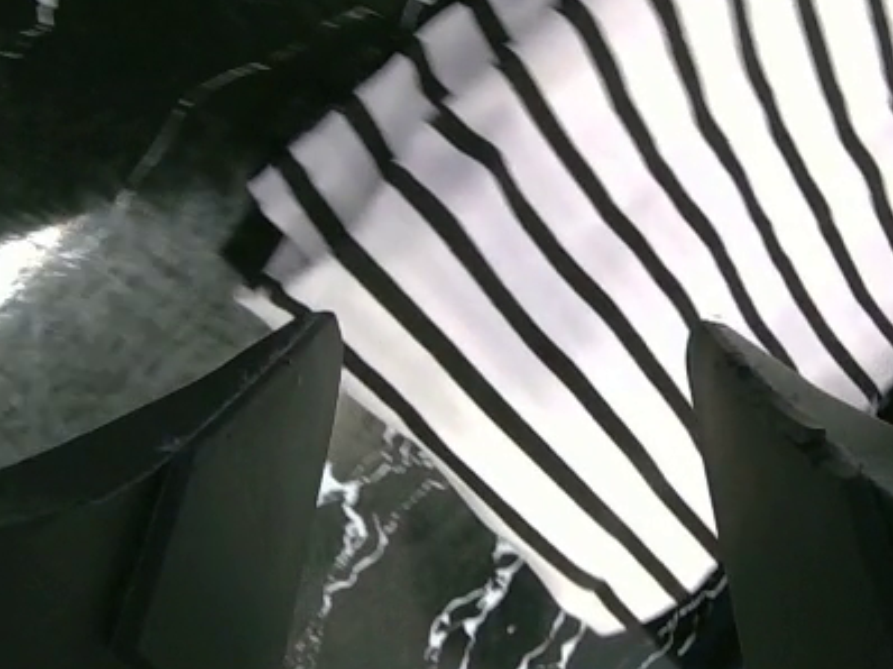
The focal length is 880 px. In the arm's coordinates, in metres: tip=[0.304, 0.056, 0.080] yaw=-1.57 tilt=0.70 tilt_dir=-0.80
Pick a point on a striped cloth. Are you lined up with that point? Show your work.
Striped cloth: pixel (667, 133)
Where the gripper would land if lowered straight down: (402, 238)
Offset right in the image ≈ 0.073 m
Offset up in the image ≈ 0.012 m
Image right, in the arm's axes = (cos(yaw), sin(yaw)) = (cos(-1.57), sin(-1.57)) = (0.001, -1.000)
Image up, in the arm's axes = (-sin(yaw), cos(yaw)) = (1.000, 0.001)
Move = offset right × image right + offset up × image up = 0.073 × (0.001, -1.000) + 0.012 × (1.000, 0.001) = (0.012, -0.073) m
Target = tip + move = (0.304, 0.056) + (0.012, -0.073) = (0.316, -0.017) m
Length of the move = √(0.012² + (-0.073)²) = 0.074 m
Lined up (within 0.02 m)? 0.074 ≥ 0.02, so no
